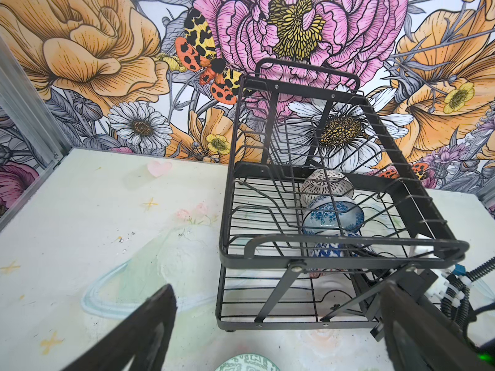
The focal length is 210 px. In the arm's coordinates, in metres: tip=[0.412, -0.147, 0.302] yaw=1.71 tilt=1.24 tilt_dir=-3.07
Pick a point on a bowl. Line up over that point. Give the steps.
Bowl: at (316, 184)
Going straight down, the gripper lands at: (239, 360)
Gap right in the image ≈ 0.114 m
Gap up in the image ≈ 0.246 m
Image right, in the arm's axes = (cos(yaw), sin(yaw)) = (cos(1.71), sin(1.71)) = (-0.139, 0.990)
Image up, in the arm's axes = (-sin(yaw), cos(yaw)) = (-0.990, -0.139)
Move = gap right × image right + gap up × image up = 0.114 × (-0.139, 0.990) + 0.246 × (-0.990, -0.139) = (-0.259, 0.079) m
Goal = tip + move = (0.412, -0.147) + (-0.259, 0.079) = (0.153, -0.068) m
Length of the move = √((-0.259)² + 0.079²) = 0.271 m
Lined up before the move (within 0.02 m)? 0.271 ≥ 0.02, so no
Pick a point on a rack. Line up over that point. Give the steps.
Rack: at (271, 296)
Going straight down, the gripper lands at: (239, 360)
Gap right in the image ≈ 0.018 m
Gap up in the image ≈ 0.036 m
Image right, in the arm's axes = (cos(yaw), sin(yaw)) = (cos(1.71), sin(1.71)) = (-0.139, 0.990)
Image up, in the arm's axes = (-sin(yaw), cos(yaw)) = (-0.990, -0.139)
Move = gap right × image right + gap up × image up = 0.018 × (-0.139, 0.990) + 0.036 × (-0.990, -0.139) = (-0.038, 0.013) m
Goal = tip + move = (0.412, -0.147) + (-0.038, 0.013) = (0.374, -0.134) m
Length of the move = √((-0.038)² + 0.013²) = 0.040 m
Lined up before the move (within 0.02 m)? 0.040 ≥ 0.02, so no
